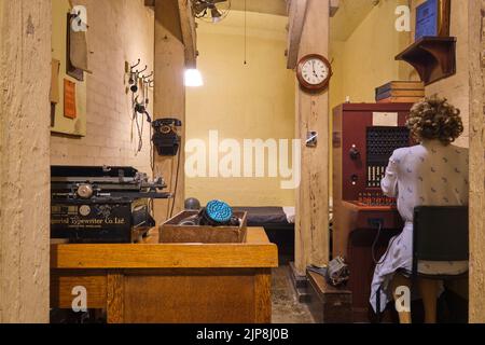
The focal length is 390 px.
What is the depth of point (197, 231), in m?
1.566
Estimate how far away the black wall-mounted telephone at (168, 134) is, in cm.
299.0
